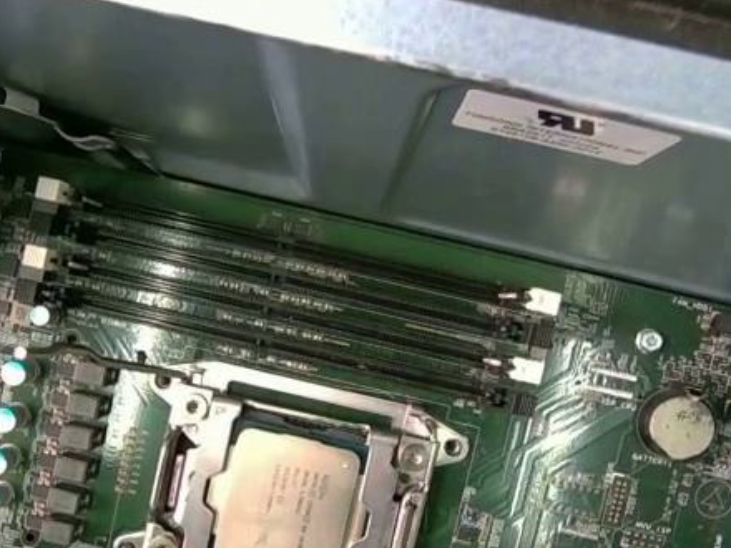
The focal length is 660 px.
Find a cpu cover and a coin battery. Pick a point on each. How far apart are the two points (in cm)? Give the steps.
Cpu cover: at (181, 485), depth ~ 20.3 cm
Coin battery: at (670, 425), depth ~ 20.0 cm
Offset in the image plane ~ 15.1 cm
Depth offset = 20.3 - 20.0 = 0.3 cm
Total distance = sqrt(offset in the image plane**2 + depth offset**2) = sqrt(15.1**2 + 0.3**2) = 15.1 cm
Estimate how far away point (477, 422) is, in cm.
20.8
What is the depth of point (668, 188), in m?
0.11
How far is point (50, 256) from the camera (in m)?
0.19
